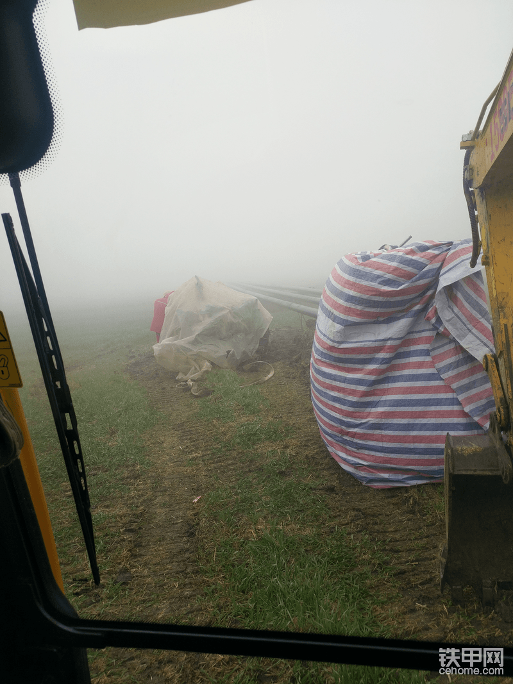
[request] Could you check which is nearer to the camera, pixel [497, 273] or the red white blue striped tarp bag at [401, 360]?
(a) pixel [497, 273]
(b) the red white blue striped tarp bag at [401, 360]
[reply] a
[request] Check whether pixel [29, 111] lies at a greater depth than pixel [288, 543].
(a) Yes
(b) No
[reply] b
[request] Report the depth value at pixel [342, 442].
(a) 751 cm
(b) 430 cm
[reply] b
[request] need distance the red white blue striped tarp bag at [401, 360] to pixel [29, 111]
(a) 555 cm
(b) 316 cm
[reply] b
